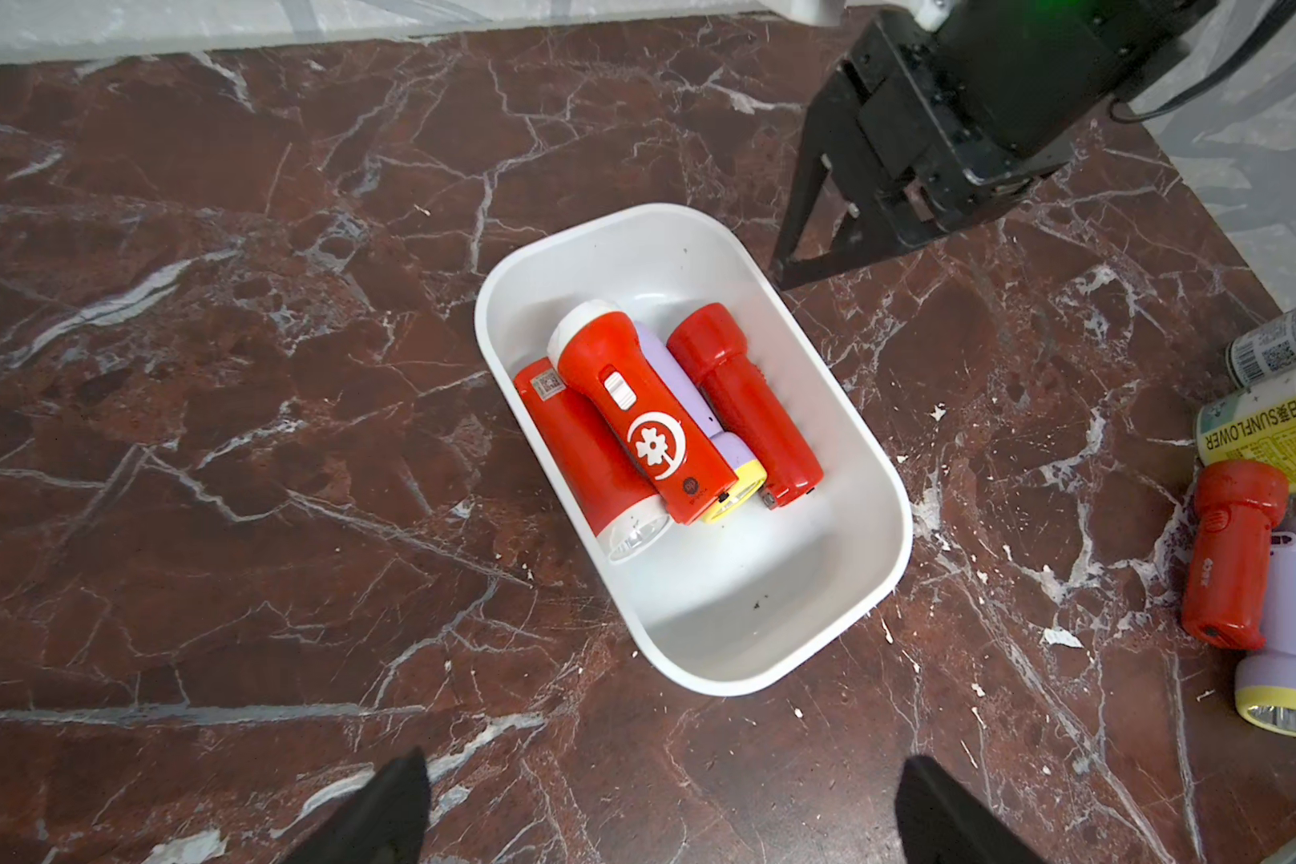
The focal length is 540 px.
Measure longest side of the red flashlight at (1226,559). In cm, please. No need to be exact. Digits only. 13
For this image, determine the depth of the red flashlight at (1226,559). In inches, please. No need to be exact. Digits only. 14
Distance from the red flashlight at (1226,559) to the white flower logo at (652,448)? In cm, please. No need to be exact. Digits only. 39
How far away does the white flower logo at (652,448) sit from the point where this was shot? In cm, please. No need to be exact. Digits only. 27
